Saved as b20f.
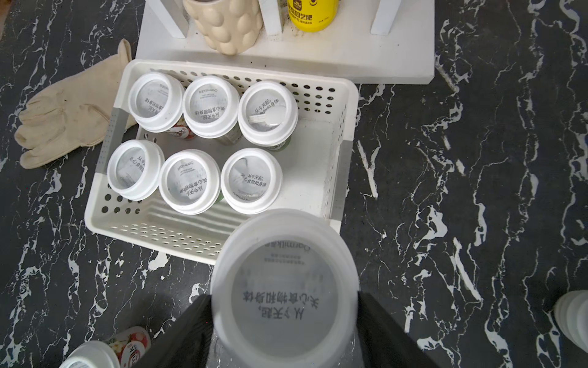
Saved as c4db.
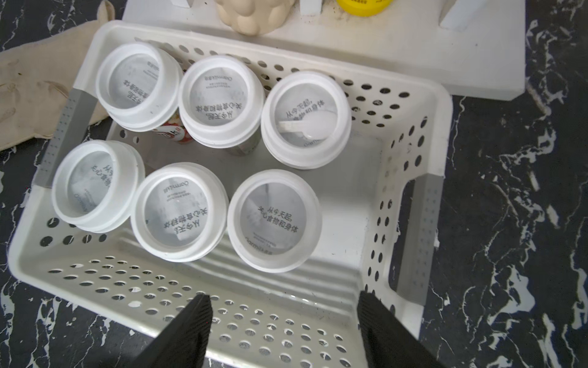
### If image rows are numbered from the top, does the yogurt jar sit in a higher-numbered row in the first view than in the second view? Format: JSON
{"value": "no"}

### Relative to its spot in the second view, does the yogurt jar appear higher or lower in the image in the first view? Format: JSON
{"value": "higher"}

